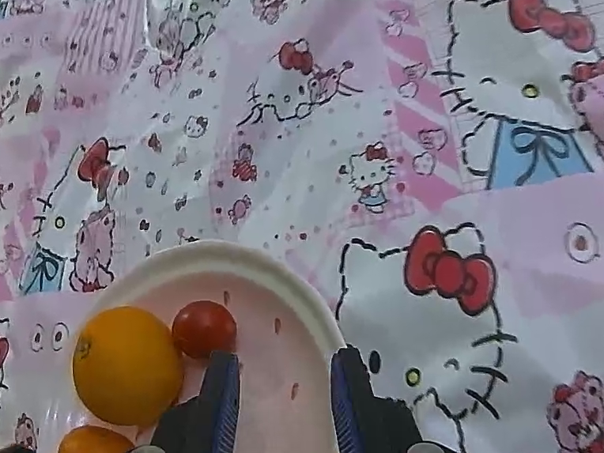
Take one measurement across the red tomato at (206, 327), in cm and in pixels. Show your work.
Actual size ≈ 3.3 cm
Opposite edges: (173, 338), (234, 319)
Size in the image = sqrt((234 - 173)^2 + (338 - 319)^2) = 64 px
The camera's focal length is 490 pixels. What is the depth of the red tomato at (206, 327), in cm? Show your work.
Depth = focal length * actual size / size in the image = 490 * 3.3 / 64 = 25.3 cm
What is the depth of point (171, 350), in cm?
23.7
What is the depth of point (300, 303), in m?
0.219
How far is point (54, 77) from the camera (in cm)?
43.0
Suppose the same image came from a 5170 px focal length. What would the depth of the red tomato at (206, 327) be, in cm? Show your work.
Depth = focal length * actual size / size in the image = 5170 * 3.3 / 64 = 266.6 cm
